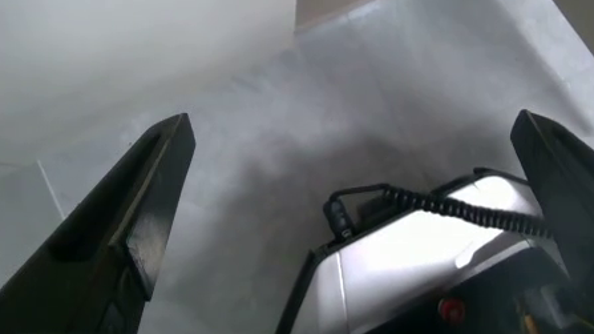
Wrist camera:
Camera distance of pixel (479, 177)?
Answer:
48.9cm
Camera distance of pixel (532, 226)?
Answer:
47.0cm
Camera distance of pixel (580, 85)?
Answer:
72.4cm
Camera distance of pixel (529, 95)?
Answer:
72.4cm
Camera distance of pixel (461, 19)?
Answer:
72.0cm
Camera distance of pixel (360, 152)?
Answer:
71.9cm
